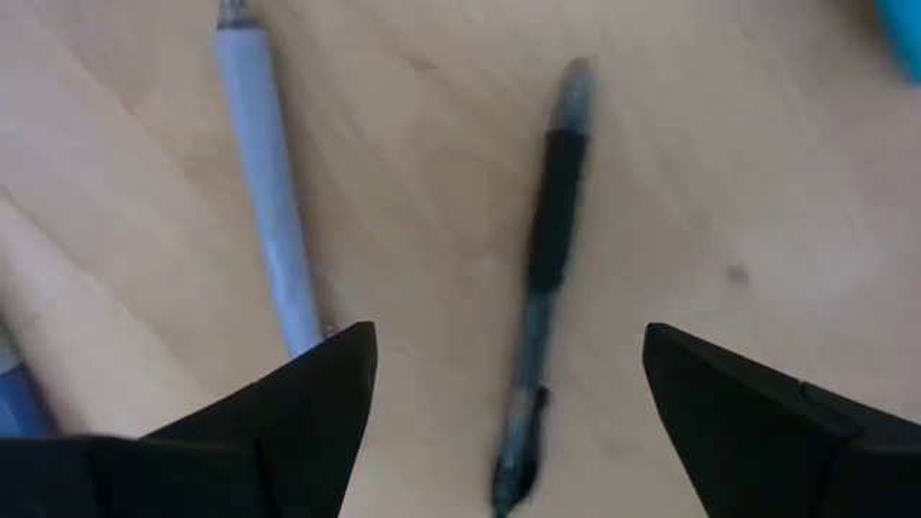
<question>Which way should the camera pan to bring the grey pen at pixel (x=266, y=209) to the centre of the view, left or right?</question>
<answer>Left</answer>
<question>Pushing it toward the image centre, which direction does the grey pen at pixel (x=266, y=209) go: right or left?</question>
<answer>Right</answer>
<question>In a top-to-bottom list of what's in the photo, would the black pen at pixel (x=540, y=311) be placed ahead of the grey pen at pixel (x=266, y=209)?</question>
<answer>No</answer>
